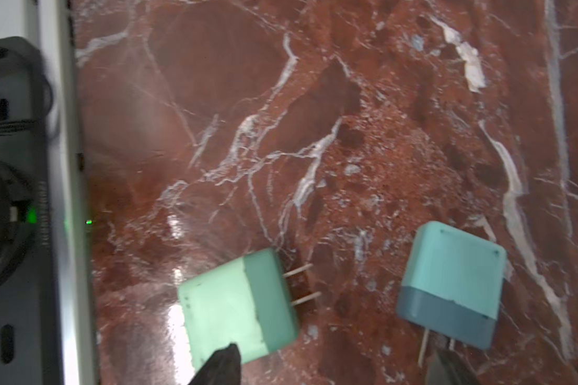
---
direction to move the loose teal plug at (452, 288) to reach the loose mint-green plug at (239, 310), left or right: left
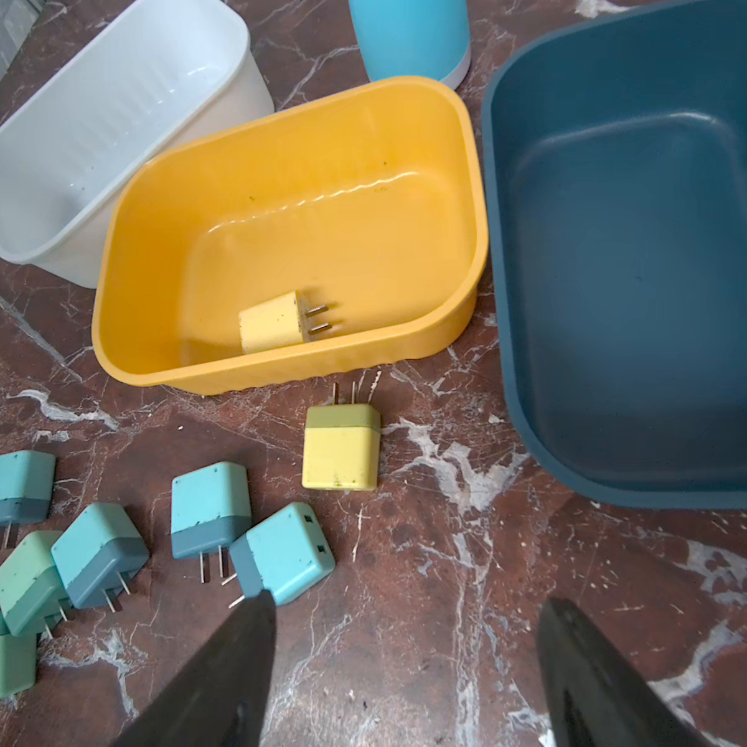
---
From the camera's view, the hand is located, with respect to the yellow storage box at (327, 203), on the right.
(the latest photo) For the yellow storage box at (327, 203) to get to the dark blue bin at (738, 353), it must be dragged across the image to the right.
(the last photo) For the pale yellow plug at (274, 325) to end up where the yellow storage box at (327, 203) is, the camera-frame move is 25 mm to the right, 93 mm up and 53 mm forward.
